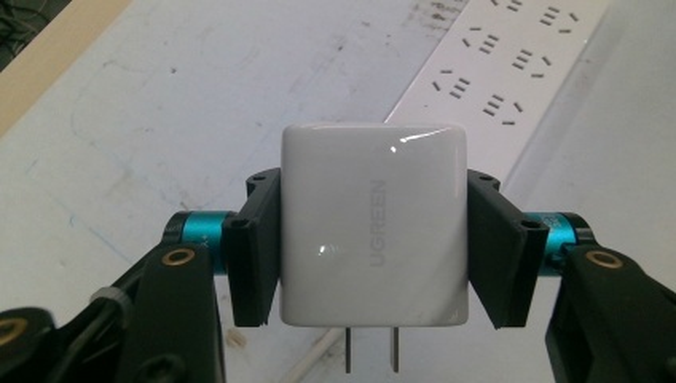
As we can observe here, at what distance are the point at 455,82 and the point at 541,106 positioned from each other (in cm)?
5.8

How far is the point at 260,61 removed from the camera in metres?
0.298

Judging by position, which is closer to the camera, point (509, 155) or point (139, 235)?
point (509, 155)

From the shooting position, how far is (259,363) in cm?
22.8

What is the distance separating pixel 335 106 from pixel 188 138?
124mm

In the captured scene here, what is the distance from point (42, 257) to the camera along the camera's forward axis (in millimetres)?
270

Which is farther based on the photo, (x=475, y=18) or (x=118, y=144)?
(x=118, y=144)

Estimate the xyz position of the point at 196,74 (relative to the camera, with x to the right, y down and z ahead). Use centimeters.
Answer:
(-12.4, -10.3, 30.3)

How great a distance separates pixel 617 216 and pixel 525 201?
0.059 metres

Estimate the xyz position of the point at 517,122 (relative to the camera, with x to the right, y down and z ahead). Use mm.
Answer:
(117, -46, 226)

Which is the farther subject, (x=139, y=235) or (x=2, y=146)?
(x=2, y=146)

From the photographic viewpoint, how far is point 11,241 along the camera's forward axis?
0.277 m

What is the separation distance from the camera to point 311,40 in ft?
0.977

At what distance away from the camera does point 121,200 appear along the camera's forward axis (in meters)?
0.275

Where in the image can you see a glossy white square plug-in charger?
(372, 235)

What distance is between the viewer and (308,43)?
11.72 inches

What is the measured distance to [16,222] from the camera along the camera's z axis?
0.282m

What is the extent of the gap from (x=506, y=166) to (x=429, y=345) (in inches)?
4.85
